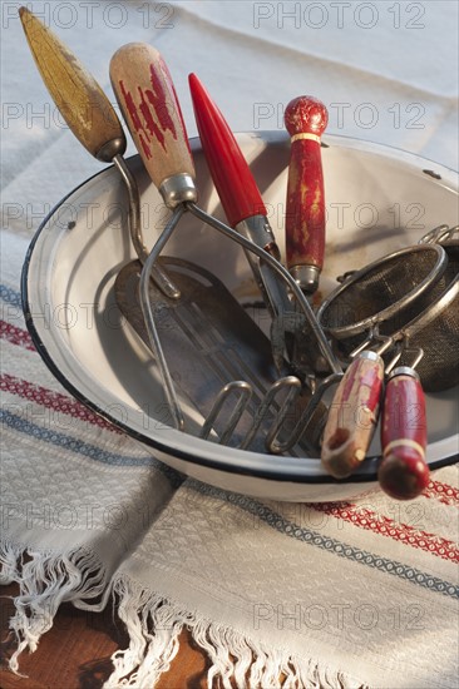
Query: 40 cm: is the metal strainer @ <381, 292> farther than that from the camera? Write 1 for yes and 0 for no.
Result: 1
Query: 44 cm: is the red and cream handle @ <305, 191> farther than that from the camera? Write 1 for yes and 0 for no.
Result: 1
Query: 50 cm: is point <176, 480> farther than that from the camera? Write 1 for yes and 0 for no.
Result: 1
